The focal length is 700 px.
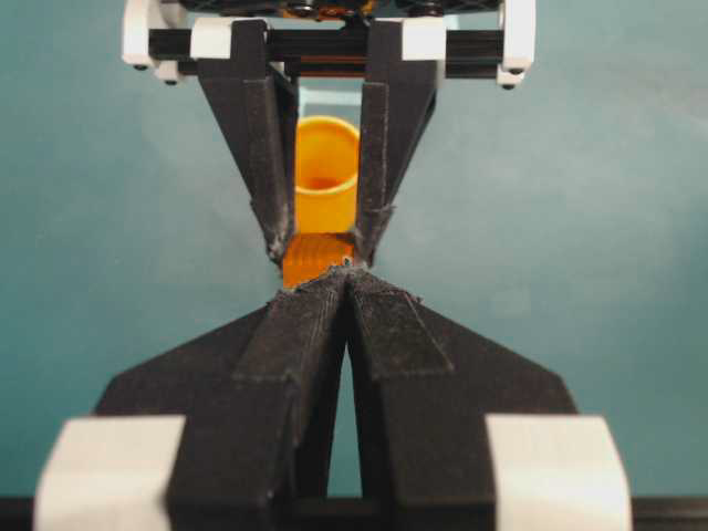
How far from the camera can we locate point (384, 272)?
16.45 inches

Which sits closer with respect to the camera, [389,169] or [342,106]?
[389,169]

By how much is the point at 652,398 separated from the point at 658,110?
0.739 ft

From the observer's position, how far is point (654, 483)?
0.351 meters

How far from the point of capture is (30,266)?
41.6 centimetres

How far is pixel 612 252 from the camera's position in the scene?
1.405ft

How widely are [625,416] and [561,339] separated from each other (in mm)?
53

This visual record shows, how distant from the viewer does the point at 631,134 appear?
0.483 meters

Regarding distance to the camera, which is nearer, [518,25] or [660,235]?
[518,25]

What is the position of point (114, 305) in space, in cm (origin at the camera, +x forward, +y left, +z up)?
(40.2, 13.0, -2.6)

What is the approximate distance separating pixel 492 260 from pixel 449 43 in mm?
225

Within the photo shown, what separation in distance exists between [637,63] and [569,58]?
5.1cm

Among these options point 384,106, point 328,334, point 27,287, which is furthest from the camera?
point 27,287

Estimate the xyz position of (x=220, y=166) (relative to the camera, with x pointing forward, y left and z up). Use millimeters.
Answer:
(462, 79, 62)

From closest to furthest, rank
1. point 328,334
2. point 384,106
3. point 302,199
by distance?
point 328,334, point 384,106, point 302,199

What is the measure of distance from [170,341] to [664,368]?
0.896ft

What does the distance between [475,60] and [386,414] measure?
17.9cm

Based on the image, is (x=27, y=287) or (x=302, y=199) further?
(x=27, y=287)

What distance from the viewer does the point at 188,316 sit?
400 mm

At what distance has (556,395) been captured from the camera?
6.4 cm

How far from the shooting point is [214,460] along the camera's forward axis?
0.179 feet

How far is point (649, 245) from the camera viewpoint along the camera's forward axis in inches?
17.04

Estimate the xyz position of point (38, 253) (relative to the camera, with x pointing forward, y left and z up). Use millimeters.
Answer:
(421, 182, 4)
